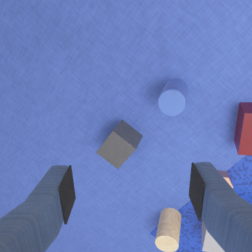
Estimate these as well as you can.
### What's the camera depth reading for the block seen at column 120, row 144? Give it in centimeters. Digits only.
32.2

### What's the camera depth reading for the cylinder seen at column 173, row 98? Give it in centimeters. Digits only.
26.0

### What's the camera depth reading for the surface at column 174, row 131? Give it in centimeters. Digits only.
34.0

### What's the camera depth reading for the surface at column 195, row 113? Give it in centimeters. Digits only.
32.0

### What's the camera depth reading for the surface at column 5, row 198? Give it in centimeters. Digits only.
51.9

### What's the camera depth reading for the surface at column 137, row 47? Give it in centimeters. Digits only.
30.8

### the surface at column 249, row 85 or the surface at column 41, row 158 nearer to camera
surface at column 249, row 85

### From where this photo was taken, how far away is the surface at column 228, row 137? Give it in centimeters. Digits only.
32.0

